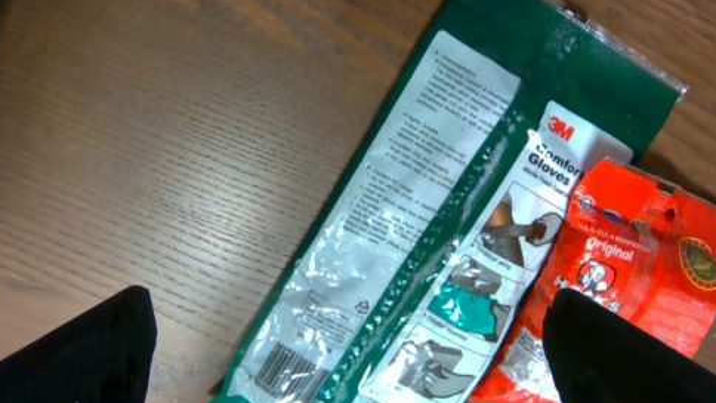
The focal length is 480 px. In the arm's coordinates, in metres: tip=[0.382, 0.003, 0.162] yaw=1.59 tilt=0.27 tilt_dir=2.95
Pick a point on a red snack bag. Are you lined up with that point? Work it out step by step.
Red snack bag: pixel (654, 252)
Where the gripper would land: (326, 146)
Gap right in the image ≈ 0.171 m
Gap up in the image ≈ -0.050 m
Image right, in the arm's axes = (cos(yaw), sin(yaw)) = (cos(1.59), sin(1.59)) = (-0.019, 1.000)
Image up, in the arm's axes = (-sin(yaw), cos(yaw)) = (-1.000, -0.019)
Move = gap right × image right + gap up × image up = 0.171 × (-0.019, 1.000) + (-0.050) × (-1.000, -0.019) = (0.047, 0.172) m
Goal = tip + move = (0.382, 0.003) + (0.047, 0.172) = (0.429, 0.175) m
Distance to move = √(0.047² + 0.172²) = 0.178 m
Lined up (within 0.02 m)? 0.178 ≥ 0.02, so no
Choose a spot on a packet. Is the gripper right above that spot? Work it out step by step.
Packet: pixel (522, 100)
Where the gripper would land: (326, 146)
Gap right in the image ≈ 0.102 m
Gap up in the image ≈ 0.027 m
Image right, in the arm's axes = (cos(yaw), sin(yaw)) = (cos(1.59), sin(1.59)) = (-0.019, 1.000)
Image up, in the arm's axes = (-sin(yaw), cos(yaw)) = (-1.000, -0.019)
Move = gap right × image right + gap up × image up = 0.102 × (-0.019, 1.000) + 0.027 × (-1.000, -0.019) = (-0.029, 0.101) m
Goal = tip + move = (0.382, 0.003) + (-0.029, 0.101) = (0.353, 0.104) m
Distance to move = √((-0.029)² + 0.101²) = 0.105 m
Lined up (within 0.02 m)? 0.105 ≥ 0.02, so no
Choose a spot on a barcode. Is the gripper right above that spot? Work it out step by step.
Barcode: pixel (289, 378)
Where the gripper would land: (326, 146)
Gap right in the image ≈ -0.023 m
Gap up in the image ≈ -0.137 m
Image right, in the arm's axes = (cos(yaw), sin(yaw)) = (cos(1.59), sin(1.59)) = (-0.019, 1.000)
Image up, in the arm's axes = (-sin(yaw), cos(yaw)) = (-1.000, -0.019)
Move = gap right × image right + gap up × image up = -0.023 × (-0.019, 1.000) + (-0.137) × (-1.000, -0.019) = (0.137, -0.020) m
Goal = tip + move = (0.382, 0.003) + (0.137, -0.020) = (0.519, -0.017) m
Distance to move = √(0.137² + (-0.020)²) = 0.138 m
Lined up (within 0.02 m)? 0.138 ≥ 0.02, so no
